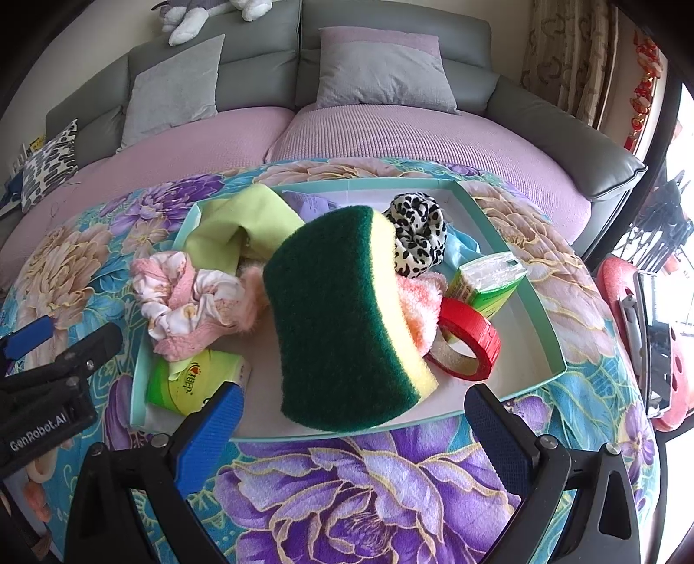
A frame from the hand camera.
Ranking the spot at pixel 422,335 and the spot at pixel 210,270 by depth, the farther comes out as the spot at pixel 210,270.
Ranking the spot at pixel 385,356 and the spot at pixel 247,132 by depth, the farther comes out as the spot at pixel 247,132.
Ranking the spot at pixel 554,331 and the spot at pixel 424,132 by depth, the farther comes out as the spot at pixel 424,132.
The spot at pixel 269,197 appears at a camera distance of 6.4 in.
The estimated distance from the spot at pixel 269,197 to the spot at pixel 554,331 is 8.7 in.
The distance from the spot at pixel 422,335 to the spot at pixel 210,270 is 5.1 in.
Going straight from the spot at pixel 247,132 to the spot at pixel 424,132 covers 15.2 in.
